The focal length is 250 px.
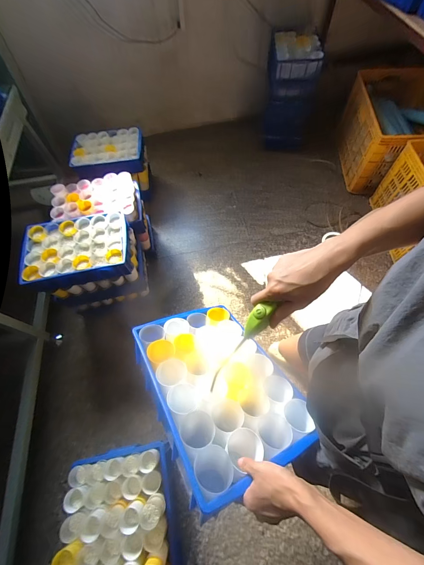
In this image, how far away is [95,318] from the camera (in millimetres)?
1259

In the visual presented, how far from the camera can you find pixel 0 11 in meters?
1.19

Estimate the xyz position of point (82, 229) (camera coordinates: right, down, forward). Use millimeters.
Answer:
(-512, -210, 998)

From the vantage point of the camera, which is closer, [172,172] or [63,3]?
[63,3]

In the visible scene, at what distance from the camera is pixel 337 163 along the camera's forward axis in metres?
1.62

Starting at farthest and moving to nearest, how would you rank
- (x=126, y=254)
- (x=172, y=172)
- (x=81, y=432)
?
(x=172, y=172) > (x=81, y=432) > (x=126, y=254)

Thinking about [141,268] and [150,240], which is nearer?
[141,268]

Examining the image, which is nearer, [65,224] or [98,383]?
[65,224]

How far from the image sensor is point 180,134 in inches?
63.53

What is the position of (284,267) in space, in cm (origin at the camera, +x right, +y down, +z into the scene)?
(10.2, -2.2, 35.2)

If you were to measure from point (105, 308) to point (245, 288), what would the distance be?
722 millimetres

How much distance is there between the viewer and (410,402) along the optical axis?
18.9 centimetres

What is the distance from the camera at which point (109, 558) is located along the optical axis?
740 millimetres

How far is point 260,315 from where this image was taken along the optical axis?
36.0 centimetres

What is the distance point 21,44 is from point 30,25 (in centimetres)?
15.5

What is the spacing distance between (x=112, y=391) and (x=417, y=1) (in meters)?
1.98

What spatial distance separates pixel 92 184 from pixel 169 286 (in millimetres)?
602

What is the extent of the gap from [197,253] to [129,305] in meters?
0.48

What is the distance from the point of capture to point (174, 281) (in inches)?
54.47

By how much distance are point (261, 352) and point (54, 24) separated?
1774 millimetres

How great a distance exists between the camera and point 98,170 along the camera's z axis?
4.439 feet

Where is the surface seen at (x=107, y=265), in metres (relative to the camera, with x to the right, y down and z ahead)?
(-0.390, -0.063, 0.941)

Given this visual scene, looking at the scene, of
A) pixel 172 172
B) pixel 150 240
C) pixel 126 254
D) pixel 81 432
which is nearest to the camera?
pixel 126 254
